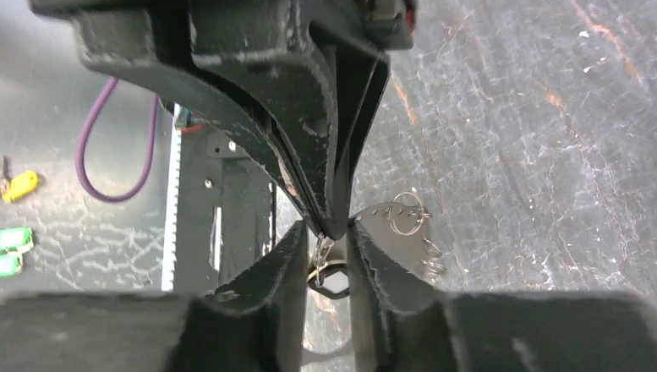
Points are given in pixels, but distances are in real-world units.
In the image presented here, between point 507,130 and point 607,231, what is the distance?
153 mm

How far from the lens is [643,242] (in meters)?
0.391

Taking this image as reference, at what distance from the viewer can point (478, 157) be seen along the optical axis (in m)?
0.422

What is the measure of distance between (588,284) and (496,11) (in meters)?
0.340

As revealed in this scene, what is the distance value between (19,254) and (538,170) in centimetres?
61.5

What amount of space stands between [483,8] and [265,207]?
0.369 meters

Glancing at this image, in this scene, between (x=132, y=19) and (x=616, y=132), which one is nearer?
(x=132, y=19)

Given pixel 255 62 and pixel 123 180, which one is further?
pixel 123 180

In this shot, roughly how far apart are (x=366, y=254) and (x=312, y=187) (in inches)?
1.58

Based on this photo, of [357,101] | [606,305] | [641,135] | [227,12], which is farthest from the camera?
[641,135]

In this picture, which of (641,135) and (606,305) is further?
(641,135)

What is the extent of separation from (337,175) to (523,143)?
35.9 cm

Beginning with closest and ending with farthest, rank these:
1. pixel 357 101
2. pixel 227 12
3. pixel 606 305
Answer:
pixel 606 305 → pixel 227 12 → pixel 357 101

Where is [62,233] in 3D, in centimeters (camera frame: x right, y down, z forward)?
(-31.9, 5.7, 43.7)

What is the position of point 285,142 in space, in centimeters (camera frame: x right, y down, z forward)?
(-1.4, -1.4, 11.6)

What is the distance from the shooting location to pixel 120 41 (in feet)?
0.234

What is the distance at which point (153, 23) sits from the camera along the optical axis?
7.0 cm

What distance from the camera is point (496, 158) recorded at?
421 millimetres

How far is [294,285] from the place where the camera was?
8.2 cm

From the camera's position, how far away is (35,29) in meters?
0.497

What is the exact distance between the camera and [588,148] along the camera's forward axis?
41.5 centimetres

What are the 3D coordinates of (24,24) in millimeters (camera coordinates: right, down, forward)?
(-417, -221, 500)

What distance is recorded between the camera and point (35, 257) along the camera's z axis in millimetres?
433
